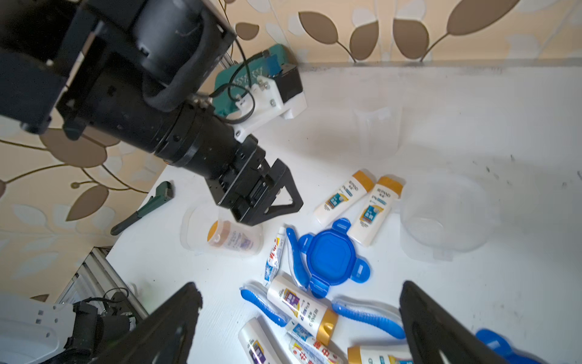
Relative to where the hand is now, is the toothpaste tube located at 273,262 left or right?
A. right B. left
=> B. left
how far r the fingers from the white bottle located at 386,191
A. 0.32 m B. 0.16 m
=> A. 0.32 m
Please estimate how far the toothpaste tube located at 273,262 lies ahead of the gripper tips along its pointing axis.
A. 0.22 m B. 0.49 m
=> A. 0.22 m
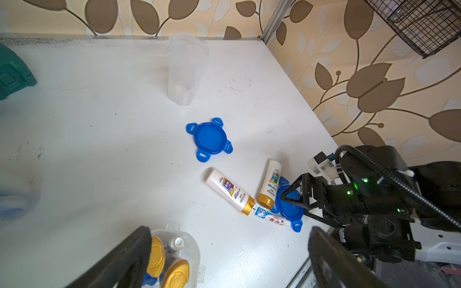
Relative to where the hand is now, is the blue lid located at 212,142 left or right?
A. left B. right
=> A. left
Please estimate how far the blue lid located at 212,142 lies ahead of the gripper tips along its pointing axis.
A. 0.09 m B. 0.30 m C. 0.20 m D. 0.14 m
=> B. 0.30 m
